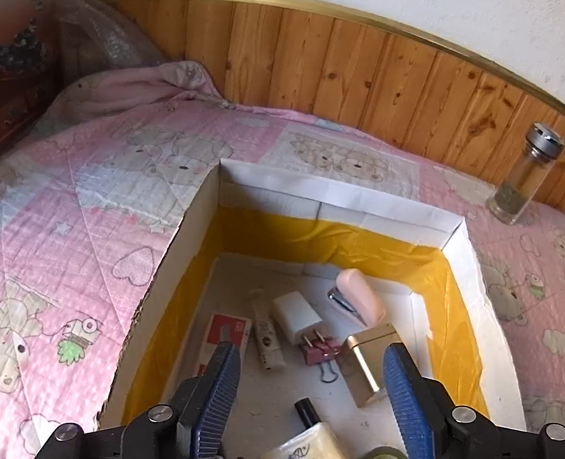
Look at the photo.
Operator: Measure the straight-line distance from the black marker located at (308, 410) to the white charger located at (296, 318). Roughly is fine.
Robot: Just about 8 cm.
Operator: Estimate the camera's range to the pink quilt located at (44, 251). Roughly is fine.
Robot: About 31 cm.
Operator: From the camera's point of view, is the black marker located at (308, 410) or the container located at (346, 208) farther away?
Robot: the container
